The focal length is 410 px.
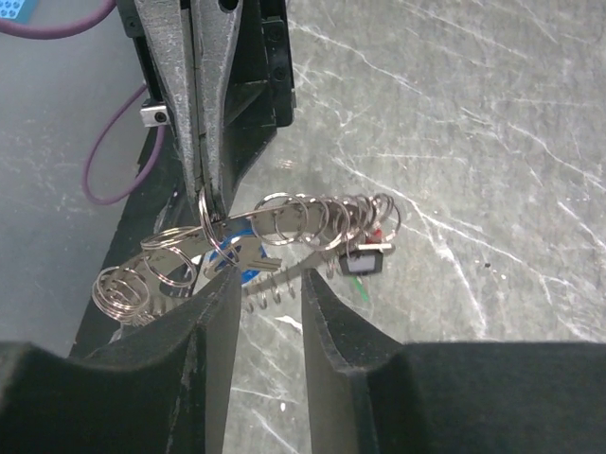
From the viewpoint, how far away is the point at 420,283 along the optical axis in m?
0.441

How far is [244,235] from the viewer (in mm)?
158

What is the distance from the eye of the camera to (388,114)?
0.502 metres

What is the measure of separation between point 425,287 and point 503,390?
0.426 m

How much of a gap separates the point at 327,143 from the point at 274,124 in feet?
1.007

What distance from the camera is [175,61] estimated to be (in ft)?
0.489

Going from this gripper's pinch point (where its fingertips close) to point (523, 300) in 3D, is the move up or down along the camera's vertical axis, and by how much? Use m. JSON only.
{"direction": "down", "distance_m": 0.056}

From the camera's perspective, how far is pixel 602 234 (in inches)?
17.03

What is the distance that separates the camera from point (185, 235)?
0.496 feet

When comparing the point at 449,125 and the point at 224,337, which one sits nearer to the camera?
the point at 224,337

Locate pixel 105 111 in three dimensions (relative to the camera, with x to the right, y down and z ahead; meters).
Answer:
(-0.274, -0.161, 0.554)

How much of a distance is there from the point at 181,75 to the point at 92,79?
522 millimetres

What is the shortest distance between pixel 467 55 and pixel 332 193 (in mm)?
243

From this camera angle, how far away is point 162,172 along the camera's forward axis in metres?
0.513

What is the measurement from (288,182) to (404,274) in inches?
6.75

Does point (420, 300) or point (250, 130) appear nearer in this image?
point (250, 130)

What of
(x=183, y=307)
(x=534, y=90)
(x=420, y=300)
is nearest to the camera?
(x=183, y=307)

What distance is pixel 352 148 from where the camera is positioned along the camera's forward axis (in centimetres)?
49.5

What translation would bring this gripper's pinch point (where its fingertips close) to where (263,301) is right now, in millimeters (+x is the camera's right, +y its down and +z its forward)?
(-32, 64, 307)

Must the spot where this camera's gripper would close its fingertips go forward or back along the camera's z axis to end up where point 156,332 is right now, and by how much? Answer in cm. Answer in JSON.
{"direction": "back", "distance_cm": 6.5}

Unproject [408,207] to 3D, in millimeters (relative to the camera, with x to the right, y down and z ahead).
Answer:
(118, -22, 466)

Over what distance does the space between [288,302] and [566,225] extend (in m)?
0.304

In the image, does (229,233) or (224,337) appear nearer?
(224,337)

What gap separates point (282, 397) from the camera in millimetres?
424

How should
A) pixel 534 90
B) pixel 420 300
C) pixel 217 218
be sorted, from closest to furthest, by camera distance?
pixel 217 218, pixel 420 300, pixel 534 90

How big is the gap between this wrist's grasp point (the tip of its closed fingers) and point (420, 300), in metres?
0.322

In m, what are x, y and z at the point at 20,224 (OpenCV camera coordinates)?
(-0.372, -0.003, 0.519)
